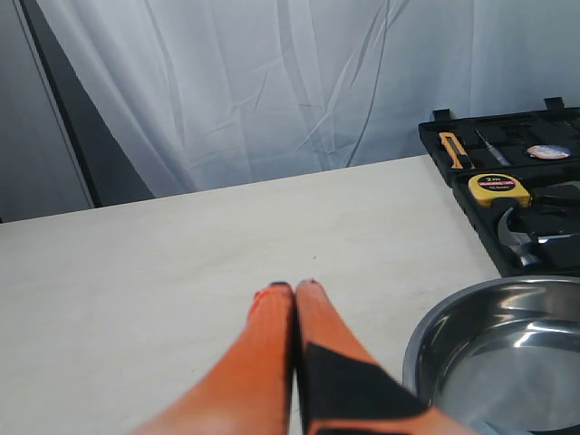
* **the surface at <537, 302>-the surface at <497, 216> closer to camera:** The surface at <537, 302>
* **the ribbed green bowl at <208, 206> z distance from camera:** No ribbed green bowl in this image
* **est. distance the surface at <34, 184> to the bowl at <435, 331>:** 72 centimetres
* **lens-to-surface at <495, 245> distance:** 46 centimetres
